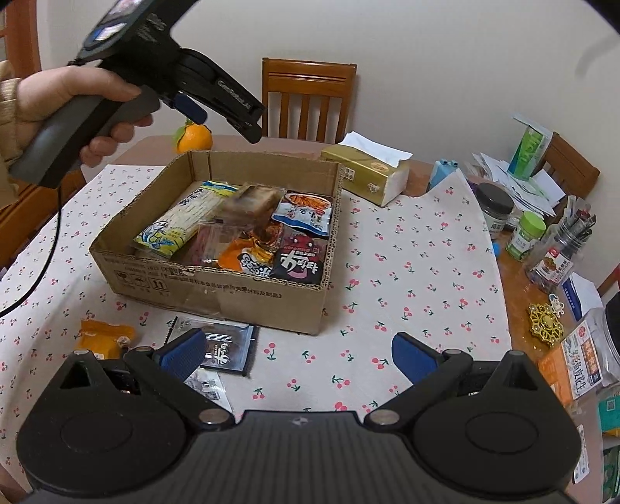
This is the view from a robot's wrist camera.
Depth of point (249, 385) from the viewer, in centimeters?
24.9 cm.
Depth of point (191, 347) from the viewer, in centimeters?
11.6 cm.
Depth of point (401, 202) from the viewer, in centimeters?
46.6 cm.
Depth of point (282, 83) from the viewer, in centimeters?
100.9 cm.
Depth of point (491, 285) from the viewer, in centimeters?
33.0 cm.
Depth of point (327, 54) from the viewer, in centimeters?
94.8 cm.
